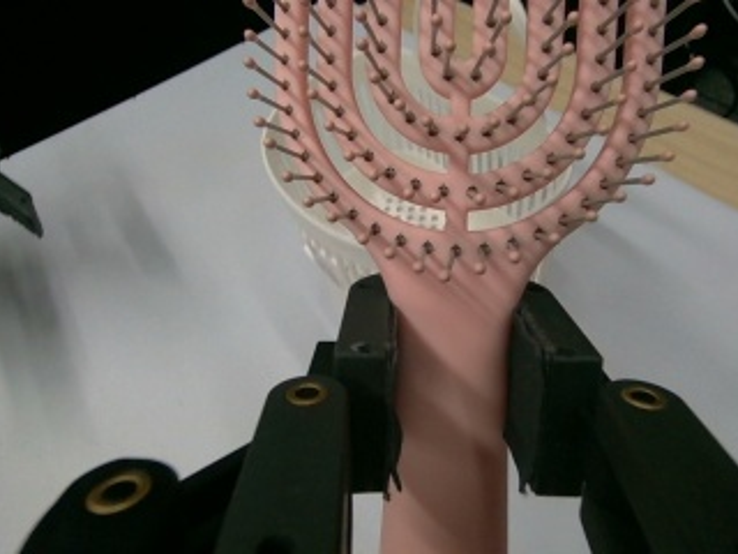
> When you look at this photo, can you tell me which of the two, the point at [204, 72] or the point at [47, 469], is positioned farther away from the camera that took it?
point at [204, 72]
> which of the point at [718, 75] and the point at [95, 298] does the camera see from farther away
point at [718, 75]
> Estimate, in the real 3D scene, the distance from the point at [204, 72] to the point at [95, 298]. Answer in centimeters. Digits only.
28.2
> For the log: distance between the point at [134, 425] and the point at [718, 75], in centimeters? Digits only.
159.8
